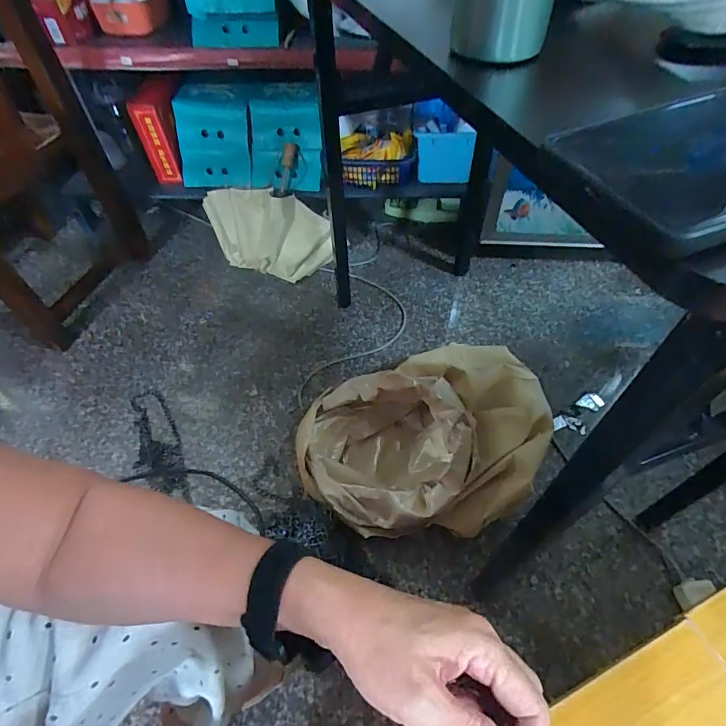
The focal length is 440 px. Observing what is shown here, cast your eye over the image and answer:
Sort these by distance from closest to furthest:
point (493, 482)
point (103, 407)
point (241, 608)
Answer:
point (241, 608), point (493, 482), point (103, 407)

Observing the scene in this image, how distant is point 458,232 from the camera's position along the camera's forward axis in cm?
127.1

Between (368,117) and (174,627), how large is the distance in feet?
4.114

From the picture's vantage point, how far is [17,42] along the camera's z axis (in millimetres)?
1026

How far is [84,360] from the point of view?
3.643 feet

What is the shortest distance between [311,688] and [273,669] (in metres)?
0.085

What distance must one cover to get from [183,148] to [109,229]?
1.227ft

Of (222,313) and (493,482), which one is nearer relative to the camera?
(493,482)

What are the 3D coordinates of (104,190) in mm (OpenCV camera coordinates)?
(-805, -537, 1359)

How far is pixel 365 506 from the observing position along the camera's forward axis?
2.576 feet

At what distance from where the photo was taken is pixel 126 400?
3.384 ft

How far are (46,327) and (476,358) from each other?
1.070 m

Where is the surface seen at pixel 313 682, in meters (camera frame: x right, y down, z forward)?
(-0.078, 0.499, 0.681)

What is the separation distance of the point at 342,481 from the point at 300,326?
469mm

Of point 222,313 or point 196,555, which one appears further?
point 222,313

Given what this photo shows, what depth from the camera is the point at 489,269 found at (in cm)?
123.2

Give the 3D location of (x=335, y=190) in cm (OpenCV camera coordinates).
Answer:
(-8.1, -50.1, 127.0)

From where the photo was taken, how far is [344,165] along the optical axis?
3.961 feet

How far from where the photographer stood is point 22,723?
0.329 metres

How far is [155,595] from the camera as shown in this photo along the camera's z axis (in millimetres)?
282

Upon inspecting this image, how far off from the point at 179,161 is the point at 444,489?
1214 mm

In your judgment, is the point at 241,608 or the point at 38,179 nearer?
the point at 241,608

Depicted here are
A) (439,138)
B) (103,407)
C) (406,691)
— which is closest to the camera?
(406,691)
